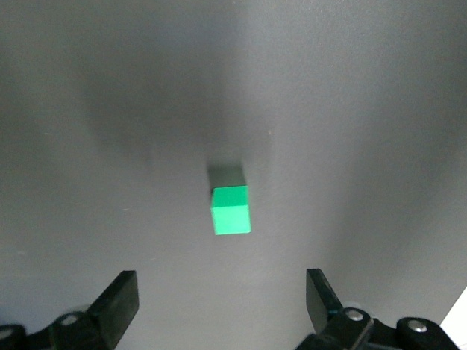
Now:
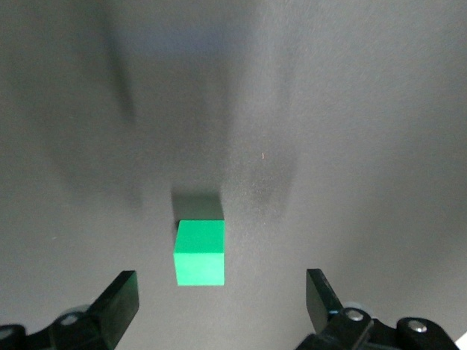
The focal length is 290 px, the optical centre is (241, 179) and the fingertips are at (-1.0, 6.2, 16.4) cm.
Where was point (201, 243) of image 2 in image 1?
[230, 200]
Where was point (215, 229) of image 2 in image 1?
[241, 191]
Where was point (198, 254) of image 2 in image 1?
[229, 207]
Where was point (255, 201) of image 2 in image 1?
[268, 168]
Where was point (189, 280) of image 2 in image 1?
[223, 229]
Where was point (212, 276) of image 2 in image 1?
[241, 225]
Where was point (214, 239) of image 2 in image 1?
[240, 197]
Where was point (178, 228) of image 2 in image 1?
[213, 193]
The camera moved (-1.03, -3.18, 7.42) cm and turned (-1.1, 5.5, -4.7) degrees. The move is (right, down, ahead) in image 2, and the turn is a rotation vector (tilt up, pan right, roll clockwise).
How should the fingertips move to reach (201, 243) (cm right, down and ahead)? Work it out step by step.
In image 1: (230, 200)
Lens distortion: small
Without the rotation = (230, 200) rotated by (1.1, -5.5, 4.7) degrees = (201, 192)
Shift in y = 192 - 243 = -51 px
Pixels from centre = 192 - 179 = 13 px
Depth = (focal length * move down - pixels from centre * move ahead) / shift = (290 * (-3.18) - 13 * 7.42) / (-51) = (-922.2 - 96.46) / (-51) = -1018.66 / (-51) = 20.0 cm
Right of the camera = (x - centre x) * depth / focal length = (201 - 241) * 20.0 / 290 = -2.8 cm
Down from the camera = (y - centre y) * depth / focal length = (243 - 179) * 20.0 / 290 = 4.4 cm
Offset = (right, down, depth) - fingertips = (-2.8, 4.4, 20.0) - (-1.0, 6.2, 16.4) = (-1.8, -1.8, 3.6) cm
Would the fingertips close on that exact spot? no
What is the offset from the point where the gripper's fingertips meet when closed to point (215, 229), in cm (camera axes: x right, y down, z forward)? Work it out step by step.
In image 1: (241, 191)
Lens distortion: small
Without the rotation = (241, 191) rotated by (1.1, -5.5, 4.7) degrees = (212, 184)
Shift in y = 184 - 229 = -45 px
Pixels from centre = 184 - 179 = 5 px
Depth = (focal length * move down - pixels from centre * move ahead) / shift = (290 * (-3.18) - 5 * 7.42) / (-45) = (-922.2 - 37.1) / (-45) = -959.3 / (-45) = 21.3 cm
Right of the camera = (x - centre x) * depth / focal length = (215 - 241) * 21.3 / 290 = -1.9 cm
Down from the camera = (y - centre y) * depth / focal length = (229 - 179) * 21.3 / 290 = 3.7 cm
Offset = (right, down, depth) - fingertips = (-1.9, 3.7, 21.3) - (-1.0, 6.2, 16.4) = (-0.9, -2.5, 4.9) cm
Would the fingertips close on that exact spot? no
